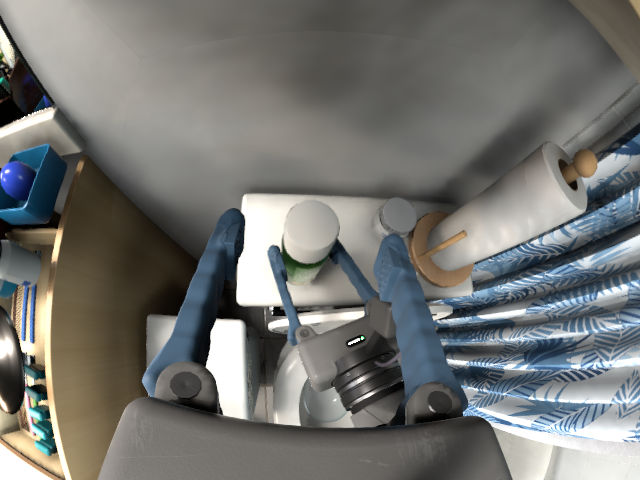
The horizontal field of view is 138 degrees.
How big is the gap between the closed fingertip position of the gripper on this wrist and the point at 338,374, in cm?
11.5

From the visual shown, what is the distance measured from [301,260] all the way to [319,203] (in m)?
0.062

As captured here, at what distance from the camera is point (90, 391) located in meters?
0.270

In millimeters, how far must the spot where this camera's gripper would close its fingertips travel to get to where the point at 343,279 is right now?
268

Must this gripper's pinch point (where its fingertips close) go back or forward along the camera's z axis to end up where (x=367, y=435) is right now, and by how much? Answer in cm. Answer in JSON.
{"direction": "back", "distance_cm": 12.8}

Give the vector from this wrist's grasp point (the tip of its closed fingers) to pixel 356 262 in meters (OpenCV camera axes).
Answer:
(0.067, 0.036, 0.269)

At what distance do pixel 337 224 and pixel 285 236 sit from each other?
0.163 feet

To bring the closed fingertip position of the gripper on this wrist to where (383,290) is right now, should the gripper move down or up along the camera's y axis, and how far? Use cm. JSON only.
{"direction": "down", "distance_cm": 2.7}

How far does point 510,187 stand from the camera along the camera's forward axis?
0.252m

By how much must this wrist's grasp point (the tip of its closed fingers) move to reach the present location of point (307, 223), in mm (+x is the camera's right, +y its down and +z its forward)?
(-6, -17, 62)

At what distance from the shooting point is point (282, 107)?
284 millimetres

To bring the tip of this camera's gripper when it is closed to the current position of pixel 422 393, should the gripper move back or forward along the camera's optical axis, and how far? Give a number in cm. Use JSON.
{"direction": "back", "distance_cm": 10.7}

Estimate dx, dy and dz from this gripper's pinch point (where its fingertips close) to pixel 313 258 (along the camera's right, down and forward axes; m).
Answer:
(-0.001, 0.016, 0.082)

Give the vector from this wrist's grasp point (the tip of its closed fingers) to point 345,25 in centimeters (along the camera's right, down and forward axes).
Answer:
(2.8, -19.3, 0.5)

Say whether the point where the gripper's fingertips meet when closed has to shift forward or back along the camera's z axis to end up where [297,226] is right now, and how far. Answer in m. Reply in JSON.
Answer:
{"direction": "forward", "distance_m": 0.060}

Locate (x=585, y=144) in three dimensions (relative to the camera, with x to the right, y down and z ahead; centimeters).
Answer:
(46.7, -16.8, 27.7)

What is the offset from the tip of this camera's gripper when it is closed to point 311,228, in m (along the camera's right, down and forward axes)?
(-0.003, -0.013, 0.061)

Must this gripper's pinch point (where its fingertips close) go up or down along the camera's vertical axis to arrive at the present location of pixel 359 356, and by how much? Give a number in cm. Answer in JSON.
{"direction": "down", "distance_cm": 9.3}

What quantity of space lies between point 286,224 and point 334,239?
45 mm

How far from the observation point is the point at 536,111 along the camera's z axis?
0.821 feet
